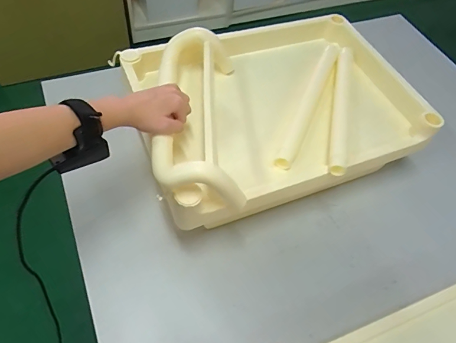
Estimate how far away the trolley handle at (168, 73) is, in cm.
54.3
